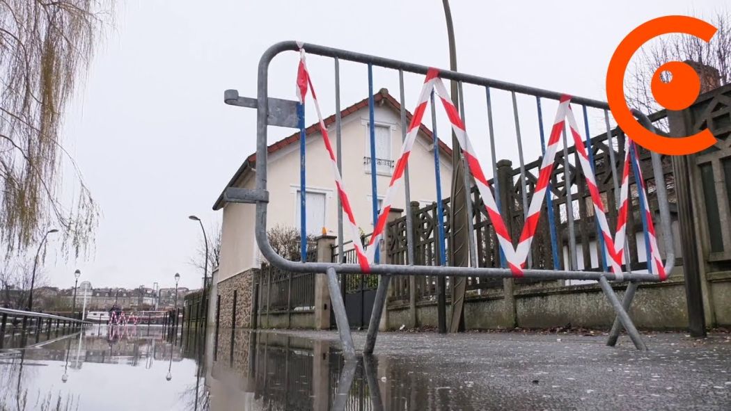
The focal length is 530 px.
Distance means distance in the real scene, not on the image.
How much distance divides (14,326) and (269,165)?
1225 centimetres

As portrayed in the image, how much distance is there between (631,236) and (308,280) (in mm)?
9902

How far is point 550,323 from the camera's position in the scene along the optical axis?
606 centimetres

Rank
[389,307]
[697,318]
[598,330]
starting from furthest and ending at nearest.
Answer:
[389,307], [598,330], [697,318]

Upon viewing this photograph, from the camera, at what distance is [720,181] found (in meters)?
4.44

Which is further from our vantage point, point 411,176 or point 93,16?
point 411,176

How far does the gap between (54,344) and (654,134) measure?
5.80m

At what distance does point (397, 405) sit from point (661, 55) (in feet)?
75.8

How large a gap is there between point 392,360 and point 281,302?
1406 centimetres

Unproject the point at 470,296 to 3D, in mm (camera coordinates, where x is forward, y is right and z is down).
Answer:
(7574, 1502, 1299)

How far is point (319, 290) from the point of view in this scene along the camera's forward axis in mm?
13172

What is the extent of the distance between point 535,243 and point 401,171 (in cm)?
402

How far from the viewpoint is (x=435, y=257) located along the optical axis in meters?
8.28

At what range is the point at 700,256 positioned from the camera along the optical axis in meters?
4.48

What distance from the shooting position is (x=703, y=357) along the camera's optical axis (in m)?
2.56

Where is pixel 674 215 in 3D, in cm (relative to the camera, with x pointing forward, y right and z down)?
(1310, 761, 24)

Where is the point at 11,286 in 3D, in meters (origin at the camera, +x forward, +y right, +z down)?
(12.60, -8.39, 1.93)

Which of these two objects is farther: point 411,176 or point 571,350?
point 411,176

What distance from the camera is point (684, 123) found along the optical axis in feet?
14.6

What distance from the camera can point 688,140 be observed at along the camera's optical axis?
14.4 feet

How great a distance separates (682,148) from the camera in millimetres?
4398

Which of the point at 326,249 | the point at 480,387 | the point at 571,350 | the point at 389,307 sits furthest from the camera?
the point at 326,249

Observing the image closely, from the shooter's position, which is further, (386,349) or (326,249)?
(326,249)
